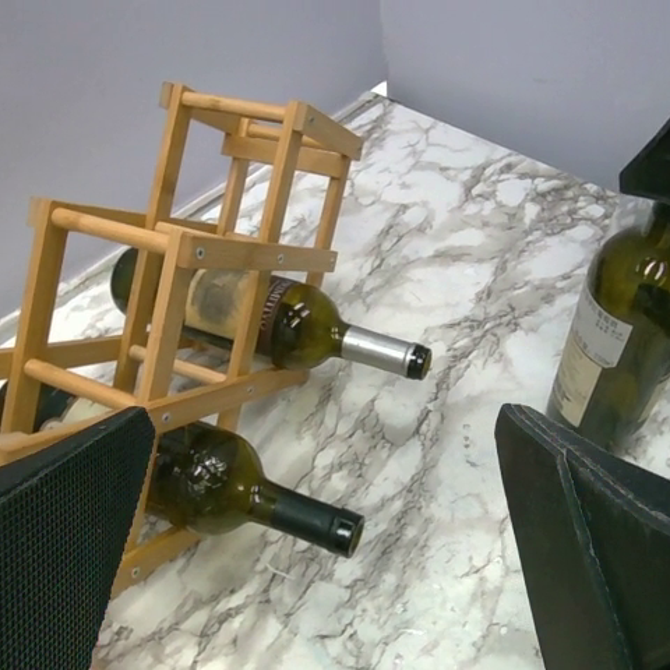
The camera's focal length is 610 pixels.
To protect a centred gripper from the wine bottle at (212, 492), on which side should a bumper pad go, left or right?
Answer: left
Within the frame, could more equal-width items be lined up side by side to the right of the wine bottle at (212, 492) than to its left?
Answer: yes
